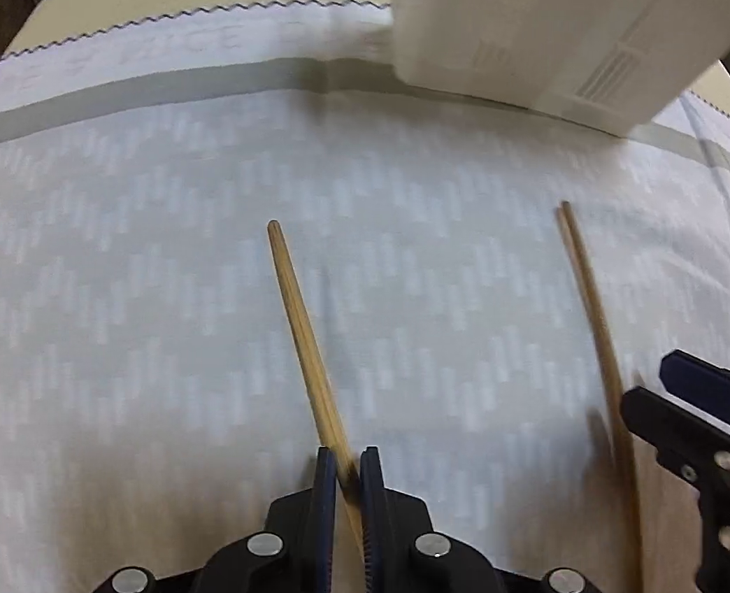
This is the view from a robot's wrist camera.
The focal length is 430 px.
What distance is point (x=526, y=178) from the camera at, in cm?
17.4 cm

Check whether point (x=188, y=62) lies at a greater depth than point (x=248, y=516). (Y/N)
Y

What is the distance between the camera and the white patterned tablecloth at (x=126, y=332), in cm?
13.1 cm

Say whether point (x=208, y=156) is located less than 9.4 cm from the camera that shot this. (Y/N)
N

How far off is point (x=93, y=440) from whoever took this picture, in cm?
11.9 cm

